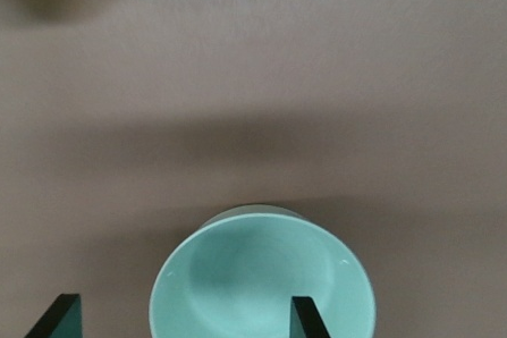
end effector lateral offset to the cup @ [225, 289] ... right by 1.7 cm
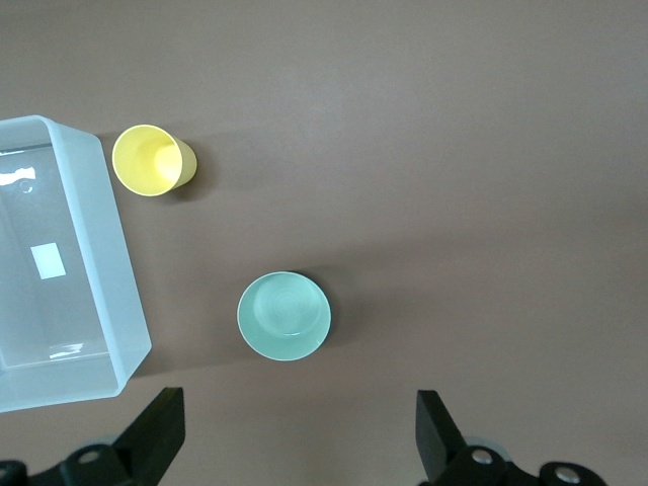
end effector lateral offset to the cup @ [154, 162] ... left by 21.1 cm
